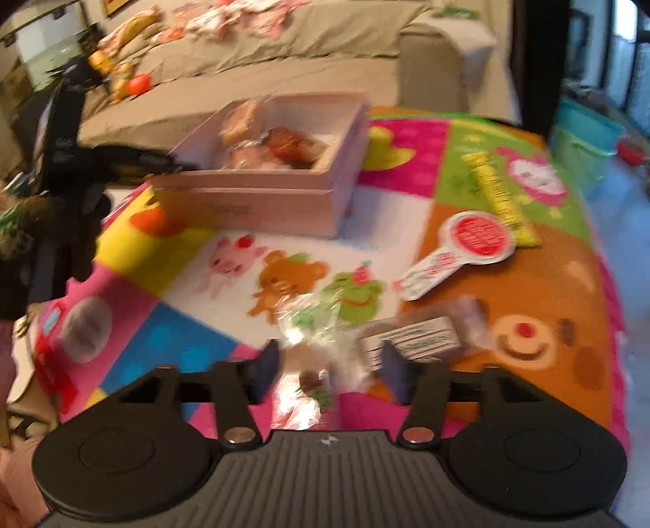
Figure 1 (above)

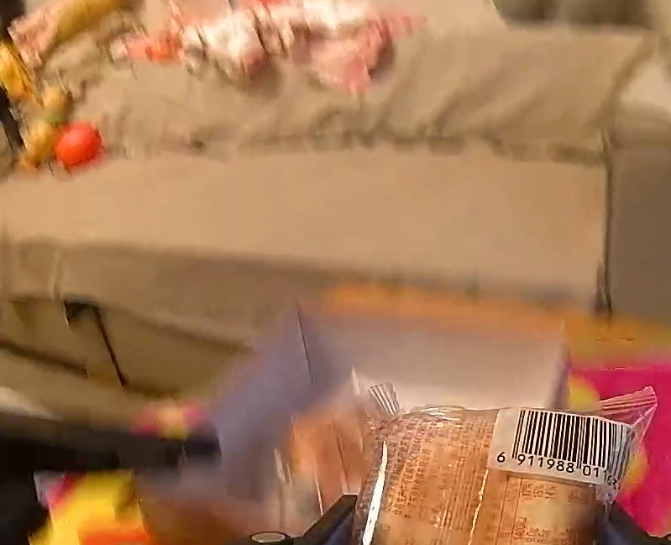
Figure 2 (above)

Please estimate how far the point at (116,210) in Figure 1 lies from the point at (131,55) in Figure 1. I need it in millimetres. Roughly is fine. 1948 millimeters
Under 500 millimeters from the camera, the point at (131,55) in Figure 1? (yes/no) no
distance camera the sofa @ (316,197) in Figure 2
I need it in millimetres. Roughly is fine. 1179 millimeters
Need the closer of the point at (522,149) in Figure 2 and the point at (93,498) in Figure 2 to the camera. the point at (93,498) in Figure 2
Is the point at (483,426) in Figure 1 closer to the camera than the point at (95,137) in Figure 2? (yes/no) yes
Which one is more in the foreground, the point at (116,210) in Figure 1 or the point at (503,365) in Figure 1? the point at (503,365) in Figure 1
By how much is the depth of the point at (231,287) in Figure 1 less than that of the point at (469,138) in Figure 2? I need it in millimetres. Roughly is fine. 1152 millimeters
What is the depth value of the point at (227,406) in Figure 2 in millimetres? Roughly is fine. 380 millimeters
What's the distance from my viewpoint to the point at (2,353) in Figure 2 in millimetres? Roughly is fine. 1767 millimeters
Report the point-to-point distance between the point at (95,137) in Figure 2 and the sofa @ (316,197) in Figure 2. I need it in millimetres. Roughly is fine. 1008 millimeters
